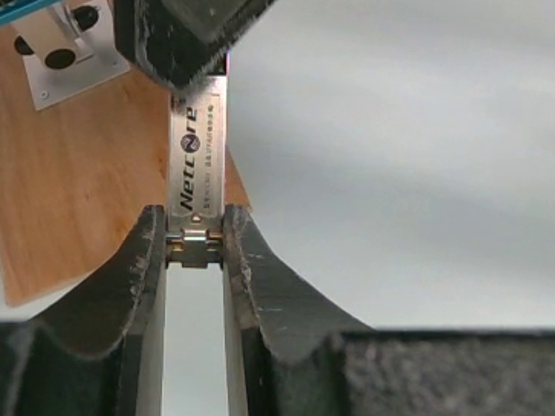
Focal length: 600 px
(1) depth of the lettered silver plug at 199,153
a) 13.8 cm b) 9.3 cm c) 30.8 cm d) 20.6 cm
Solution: a
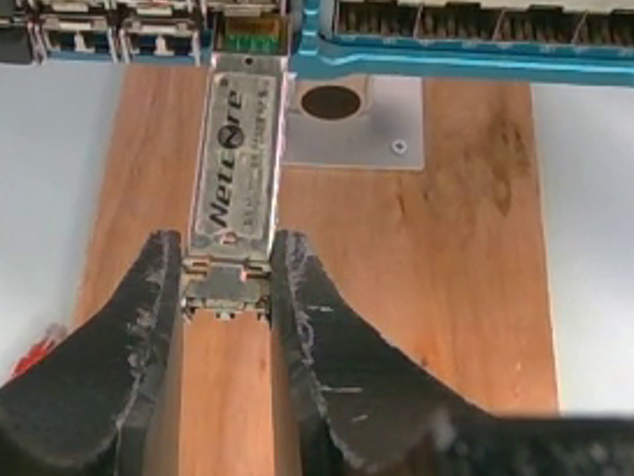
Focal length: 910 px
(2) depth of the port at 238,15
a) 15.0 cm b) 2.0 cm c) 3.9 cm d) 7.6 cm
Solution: a
